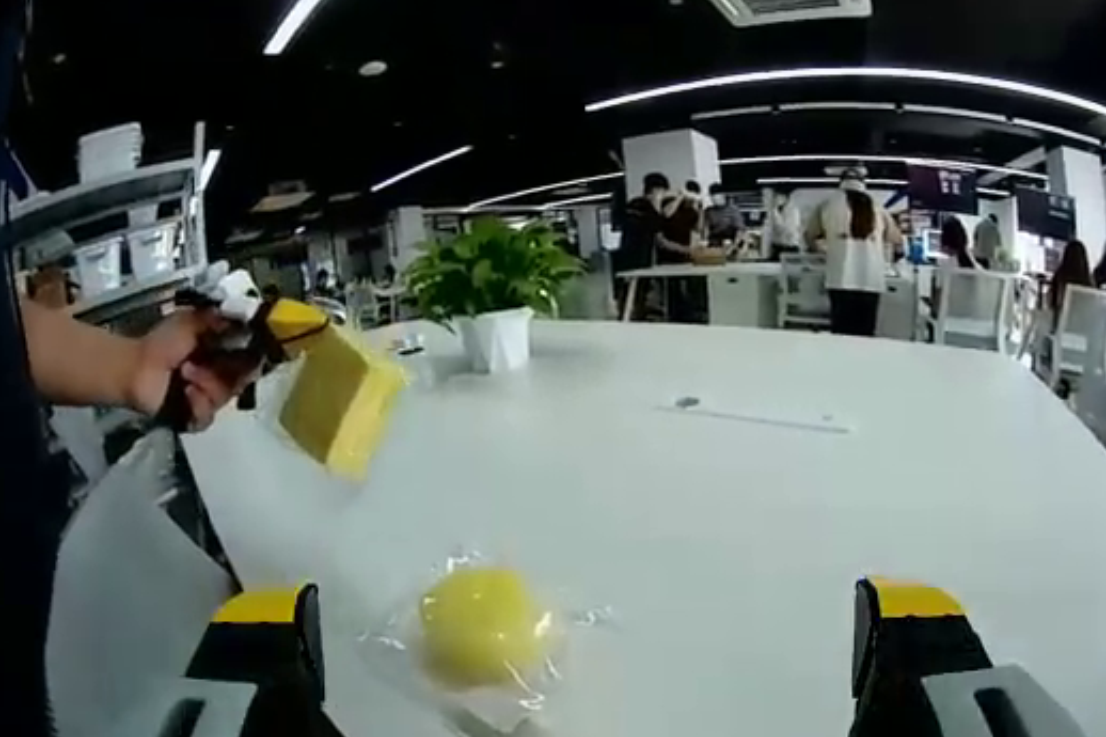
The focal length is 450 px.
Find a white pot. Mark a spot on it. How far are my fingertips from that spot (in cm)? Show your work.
Where the fingertips would meet: at (625, 573), depth ≈ 12.8 cm
White pot: at (492, 336), depth ≈ 89.5 cm
Forward = object depth - fingertip depth = 89.5 - 12.8 = 76.7 cm
Right of the fingertips ≈ -20.6 cm
Down from the fingertips ≈ -16.5 cm
Total distance = √(forward² + right² + down²) = √(76.7² + (-20.6)² + (-16.5)²) = 81.1 cm
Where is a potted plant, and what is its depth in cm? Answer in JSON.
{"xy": [479, 283], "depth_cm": 79.5}
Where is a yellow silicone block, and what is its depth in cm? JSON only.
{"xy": [336, 411], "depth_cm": 25.5}
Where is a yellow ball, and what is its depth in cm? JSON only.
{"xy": [487, 633], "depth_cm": 23.2}
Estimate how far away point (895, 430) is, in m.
0.49
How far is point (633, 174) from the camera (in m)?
5.58
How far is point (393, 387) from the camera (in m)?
0.28
